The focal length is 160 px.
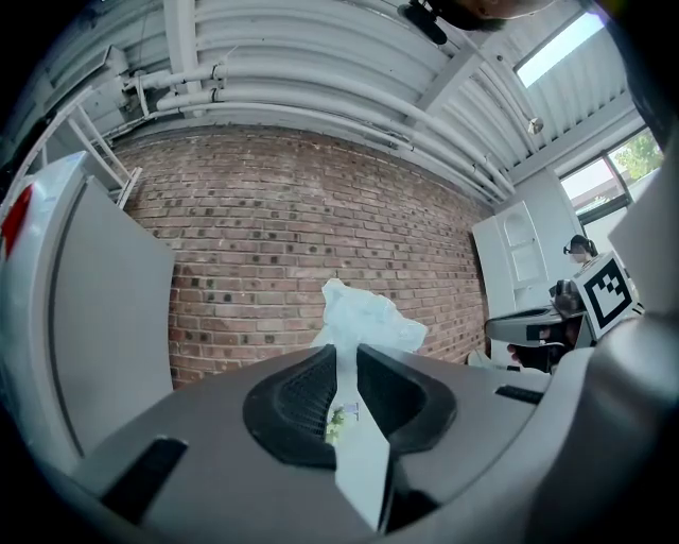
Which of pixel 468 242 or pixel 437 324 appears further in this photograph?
pixel 468 242

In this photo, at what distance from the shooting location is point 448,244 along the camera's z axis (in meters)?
1.144

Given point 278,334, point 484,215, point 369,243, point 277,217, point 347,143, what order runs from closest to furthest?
point 278,334 → point 277,217 → point 369,243 → point 347,143 → point 484,215

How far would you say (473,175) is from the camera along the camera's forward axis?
1.302 meters

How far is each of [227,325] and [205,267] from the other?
0.274 m

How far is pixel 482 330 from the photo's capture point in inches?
43.20

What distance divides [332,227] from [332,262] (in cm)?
19.3

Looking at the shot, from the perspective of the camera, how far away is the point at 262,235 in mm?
700

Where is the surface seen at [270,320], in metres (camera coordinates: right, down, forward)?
(-0.304, 0.212, 0.632)

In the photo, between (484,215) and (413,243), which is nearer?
(413,243)

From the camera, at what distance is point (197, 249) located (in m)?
0.582

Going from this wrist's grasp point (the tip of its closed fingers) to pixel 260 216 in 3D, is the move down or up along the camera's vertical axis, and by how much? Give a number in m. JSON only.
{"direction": "up", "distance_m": 0.318}

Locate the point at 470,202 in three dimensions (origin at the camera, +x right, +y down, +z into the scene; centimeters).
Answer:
(154.1, -81.4, 153.4)

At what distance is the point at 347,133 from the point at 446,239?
1.142 meters

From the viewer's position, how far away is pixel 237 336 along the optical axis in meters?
0.571

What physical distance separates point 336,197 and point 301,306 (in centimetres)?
63.6

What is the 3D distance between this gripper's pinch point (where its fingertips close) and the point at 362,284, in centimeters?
70.9

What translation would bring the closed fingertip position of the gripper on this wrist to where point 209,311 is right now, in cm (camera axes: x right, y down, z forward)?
(-56.3, 12.1, 44.2)

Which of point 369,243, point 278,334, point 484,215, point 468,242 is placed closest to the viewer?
point 278,334

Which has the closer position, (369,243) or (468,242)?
(369,243)

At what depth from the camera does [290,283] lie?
69.6 cm

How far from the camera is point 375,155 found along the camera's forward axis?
1111mm

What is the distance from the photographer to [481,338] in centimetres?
107.4

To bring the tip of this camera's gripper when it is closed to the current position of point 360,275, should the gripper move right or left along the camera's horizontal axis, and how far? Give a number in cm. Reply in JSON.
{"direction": "right", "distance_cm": 8.7}

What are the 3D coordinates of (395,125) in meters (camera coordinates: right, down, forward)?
(0.391, -1.059, 0.909)

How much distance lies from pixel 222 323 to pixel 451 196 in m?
2.070

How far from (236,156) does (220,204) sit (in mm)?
356
